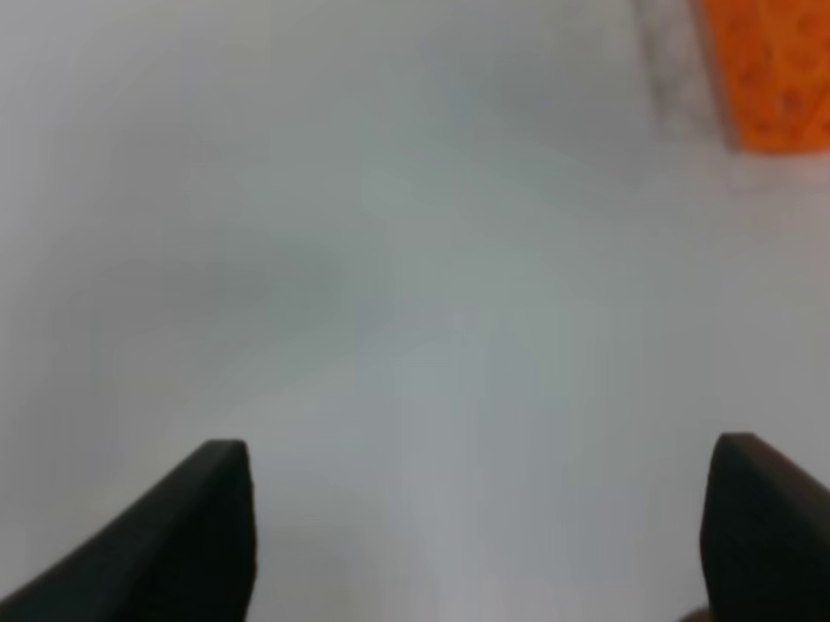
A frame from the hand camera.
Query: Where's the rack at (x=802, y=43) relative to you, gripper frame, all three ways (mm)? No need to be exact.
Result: 164 mm right, 22 mm up, 327 mm forward
